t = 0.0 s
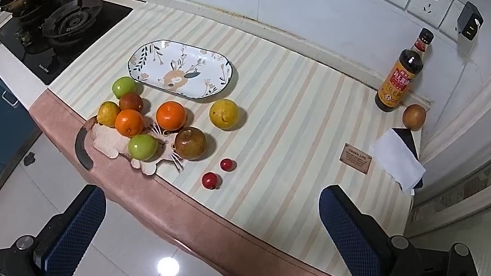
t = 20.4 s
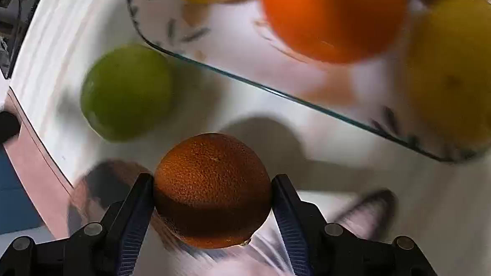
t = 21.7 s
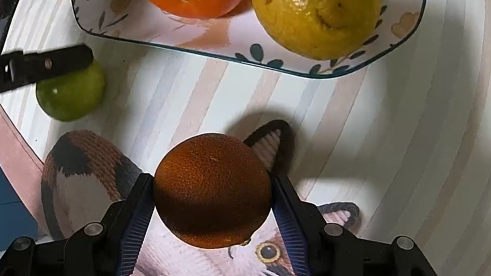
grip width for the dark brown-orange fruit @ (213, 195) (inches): 1.9
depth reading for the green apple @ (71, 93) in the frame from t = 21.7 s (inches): 6.5
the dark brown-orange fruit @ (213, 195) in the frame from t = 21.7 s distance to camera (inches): 3.7
